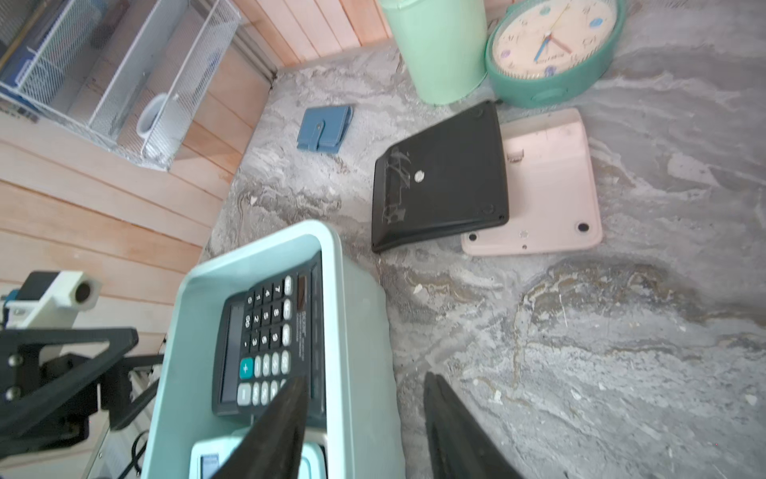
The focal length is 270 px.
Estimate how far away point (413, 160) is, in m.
0.319
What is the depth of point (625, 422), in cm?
20.1
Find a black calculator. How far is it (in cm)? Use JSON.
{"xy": [269, 346], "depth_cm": 26.1}
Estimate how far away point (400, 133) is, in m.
0.404
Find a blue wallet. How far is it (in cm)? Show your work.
Position in the image: (325, 120)
Endpoints: (322, 152), (327, 106)
Size in the image = √((327 - 322)² + (152 - 106)²) = 46 px
Actual size ≈ 8.0 cm
Distance = focal length · actual size / size in the image = 270 · 8.0 / 46 = 47.0 cm
